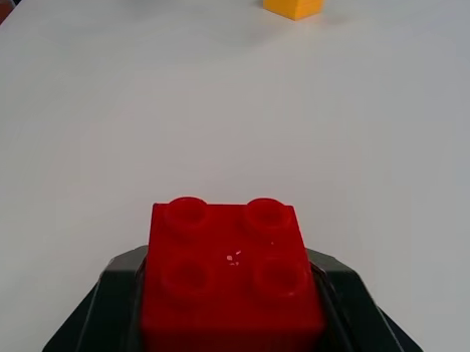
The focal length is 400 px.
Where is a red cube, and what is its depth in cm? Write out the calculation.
Position in the image: (233, 319)
Endpoints: (142, 305), (318, 305)
Apparent size = 318 - 142 = 176 px
Physical size: about 3.1 cm
Depth = focal length * physical size / apparent size = 400 * 3.1 / 176 = 7.0 cm
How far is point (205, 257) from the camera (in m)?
0.074
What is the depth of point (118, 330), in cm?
6.0
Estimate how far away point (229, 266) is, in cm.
7.3
